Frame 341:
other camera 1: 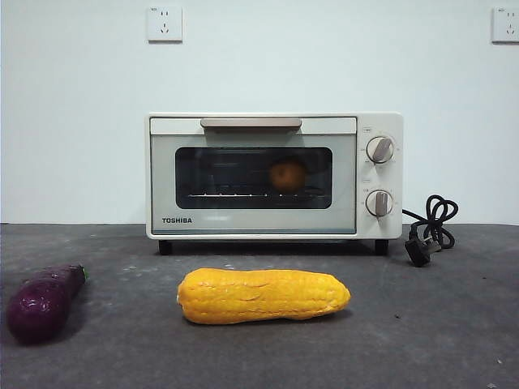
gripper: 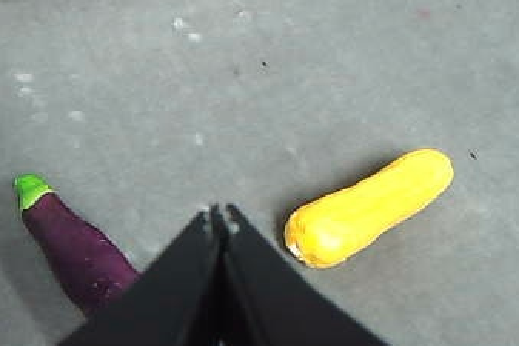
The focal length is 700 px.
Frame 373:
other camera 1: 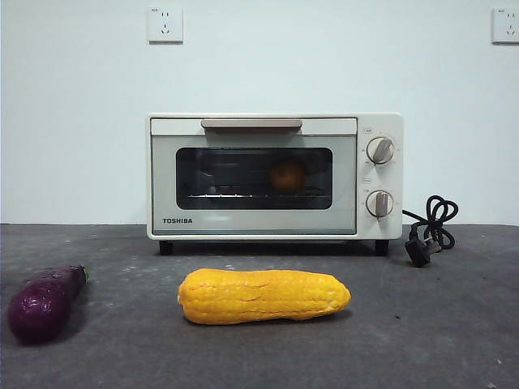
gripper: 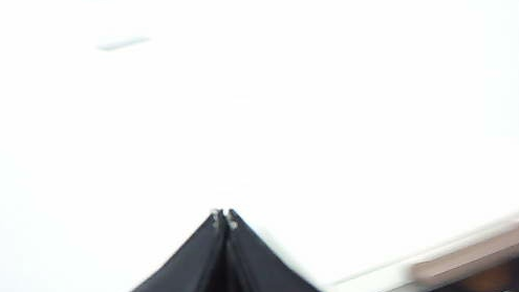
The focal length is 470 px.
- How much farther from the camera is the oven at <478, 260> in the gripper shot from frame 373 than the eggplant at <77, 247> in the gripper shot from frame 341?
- 60 mm
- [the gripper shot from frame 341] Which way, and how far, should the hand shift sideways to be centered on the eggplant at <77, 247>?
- left by 77 mm
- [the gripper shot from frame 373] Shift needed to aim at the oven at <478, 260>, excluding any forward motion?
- right by 232 mm, then down by 194 mm
